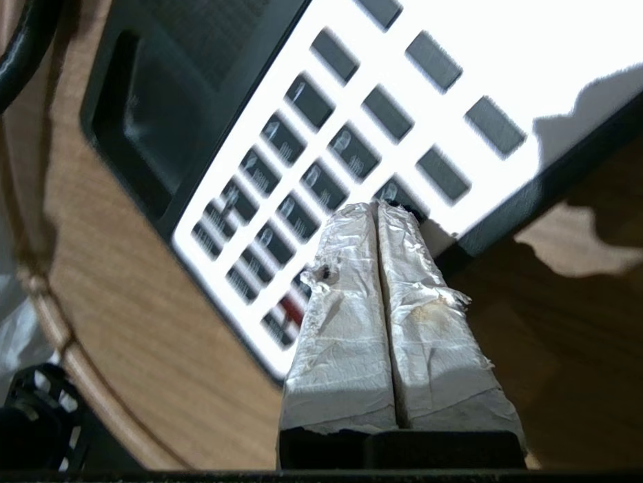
Query: Where along the depth axis is the point at <31, 94>, counting from the camera? Use a full sentence.
Result: In this image, the depth of the point at <31, 94> is roughly 25.0 cm.
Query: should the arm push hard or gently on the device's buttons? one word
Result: Gently
Query: What's the distance to the keypad at <318, 175> from the camera position? Use a full sentence.
Result: Along the camera's viewing axis, the keypad at <318, 175> is 12.5 cm out.
Query: how far away is the point at <506, 326> from the camera in this shot
Tell me briefly.
Result: The camera depth at the point at <506, 326> is 15.1 cm.
Query: How far into the scene is the point at <109, 84>, counting from the camera? Use a full sentence.
Result: Along the camera's viewing axis, the point at <109, 84> is 17.3 cm out.
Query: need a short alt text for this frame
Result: Two tape-wrapped gripper fingers over a black and white device with dark buttons, on a wooden surface.
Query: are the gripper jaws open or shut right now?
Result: They look closed, with the two fingers pressed together or very nearly so.
